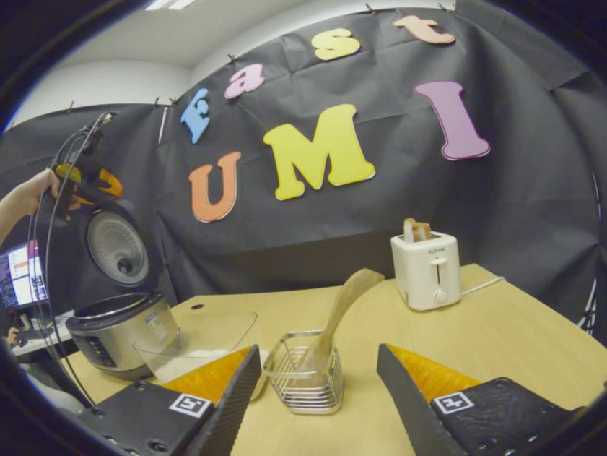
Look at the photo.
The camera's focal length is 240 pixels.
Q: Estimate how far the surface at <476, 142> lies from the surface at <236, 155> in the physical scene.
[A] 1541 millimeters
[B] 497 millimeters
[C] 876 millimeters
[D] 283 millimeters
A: [C] 876 millimeters
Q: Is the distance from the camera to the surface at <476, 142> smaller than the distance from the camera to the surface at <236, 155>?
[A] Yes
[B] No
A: [A] Yes
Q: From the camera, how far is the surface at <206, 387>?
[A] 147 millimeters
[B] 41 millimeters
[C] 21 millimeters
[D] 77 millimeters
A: [D] 77 millimeters
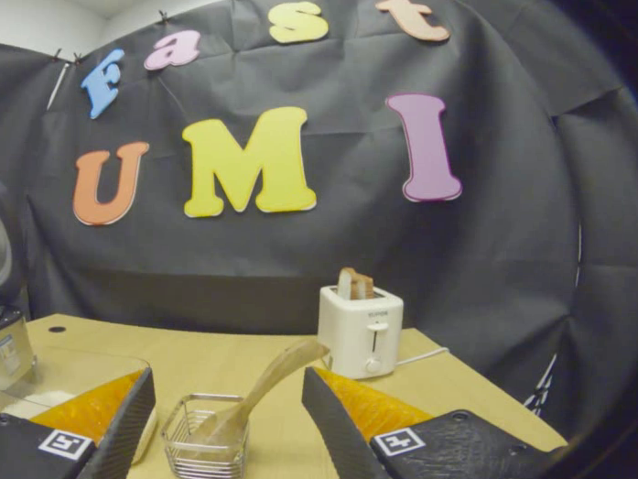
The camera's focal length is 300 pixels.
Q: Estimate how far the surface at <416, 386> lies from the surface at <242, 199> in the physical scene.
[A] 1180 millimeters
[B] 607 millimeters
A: [B] 607 millimeters
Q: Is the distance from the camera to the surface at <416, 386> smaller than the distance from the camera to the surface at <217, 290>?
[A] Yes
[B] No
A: [A] Yes
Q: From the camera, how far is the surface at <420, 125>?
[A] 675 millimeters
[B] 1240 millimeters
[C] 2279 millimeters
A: [A] 675 millimeters
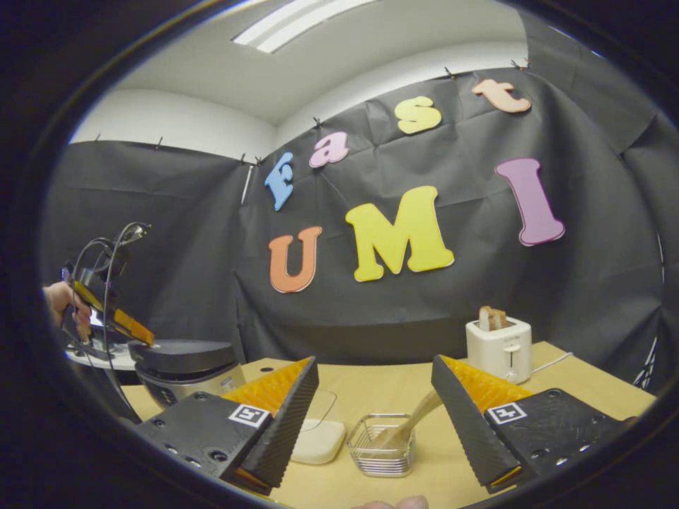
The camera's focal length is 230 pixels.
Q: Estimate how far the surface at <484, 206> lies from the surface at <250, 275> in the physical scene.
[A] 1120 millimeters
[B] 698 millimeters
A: [A] 1120 millimeters
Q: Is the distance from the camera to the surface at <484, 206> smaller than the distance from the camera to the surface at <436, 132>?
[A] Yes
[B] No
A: [A] Yes
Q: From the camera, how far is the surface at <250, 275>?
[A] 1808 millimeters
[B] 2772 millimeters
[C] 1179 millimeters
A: [C] 1179 millimeters
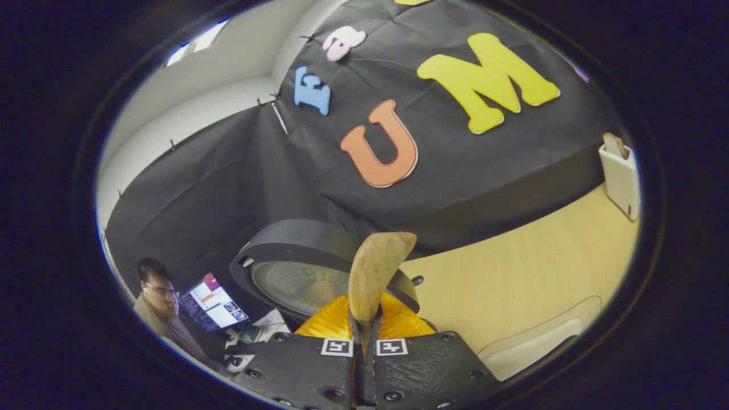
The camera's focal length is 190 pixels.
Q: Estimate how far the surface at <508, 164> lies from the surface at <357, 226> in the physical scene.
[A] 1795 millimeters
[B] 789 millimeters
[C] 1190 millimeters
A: [B] 789 millimeters
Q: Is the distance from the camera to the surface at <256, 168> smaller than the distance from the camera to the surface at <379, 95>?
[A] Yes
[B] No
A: [B] No
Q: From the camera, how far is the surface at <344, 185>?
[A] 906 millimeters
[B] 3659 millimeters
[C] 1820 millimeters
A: [A] 906 millimeters
